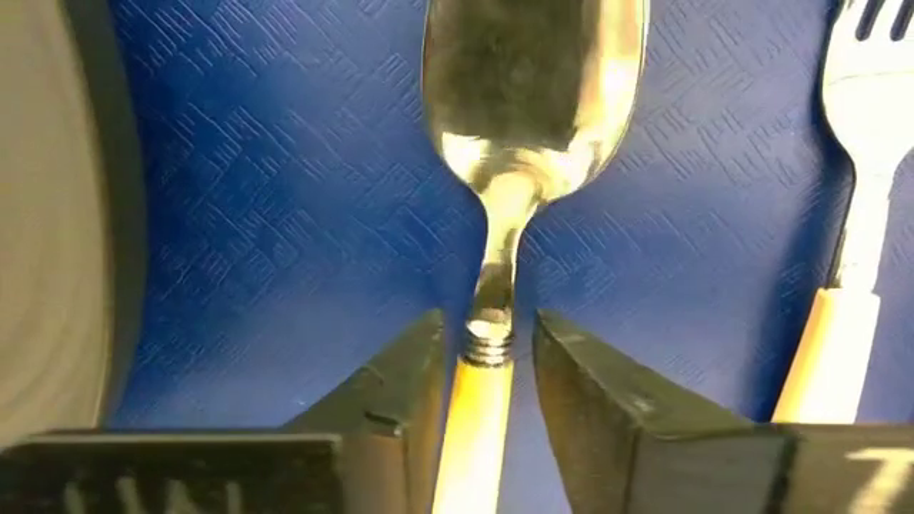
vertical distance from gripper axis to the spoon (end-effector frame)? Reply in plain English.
Around 5.9 centimeters up, I think.
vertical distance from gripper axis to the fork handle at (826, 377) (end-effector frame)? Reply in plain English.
Around 0.6 centimeters down, I think.
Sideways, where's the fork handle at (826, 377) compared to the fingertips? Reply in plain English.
7.2 centimeters to the right, more or less.
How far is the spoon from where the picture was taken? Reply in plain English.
Depth: 8.6 centimeters.
